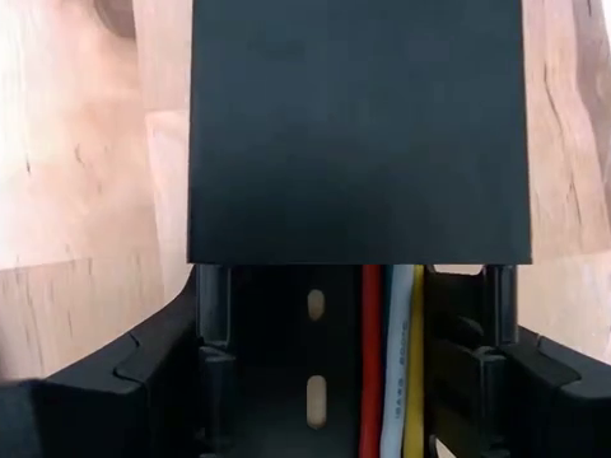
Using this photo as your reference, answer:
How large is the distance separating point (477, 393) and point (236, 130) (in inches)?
2.49

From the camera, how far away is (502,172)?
73 mm

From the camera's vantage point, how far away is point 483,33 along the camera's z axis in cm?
7.5

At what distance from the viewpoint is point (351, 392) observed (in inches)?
3.80

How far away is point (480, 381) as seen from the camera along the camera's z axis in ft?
0.241

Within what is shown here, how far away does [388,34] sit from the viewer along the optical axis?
74mm

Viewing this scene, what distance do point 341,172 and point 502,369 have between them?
0.142 feet

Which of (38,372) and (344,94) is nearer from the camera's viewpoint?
(344,94)

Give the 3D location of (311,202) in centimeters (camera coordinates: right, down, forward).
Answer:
(0.1, -0.4, 7.0)

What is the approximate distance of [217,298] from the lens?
7.2cm

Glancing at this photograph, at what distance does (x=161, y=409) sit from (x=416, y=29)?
77 mm

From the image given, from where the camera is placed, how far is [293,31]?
73 millimetres

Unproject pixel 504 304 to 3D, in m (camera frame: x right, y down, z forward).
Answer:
(0.035, 0.013, 0.073)

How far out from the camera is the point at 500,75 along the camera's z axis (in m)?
0.074

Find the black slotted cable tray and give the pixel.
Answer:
(357, 127)

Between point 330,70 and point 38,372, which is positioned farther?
point 38,372

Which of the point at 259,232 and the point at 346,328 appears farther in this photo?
the point at 346,328
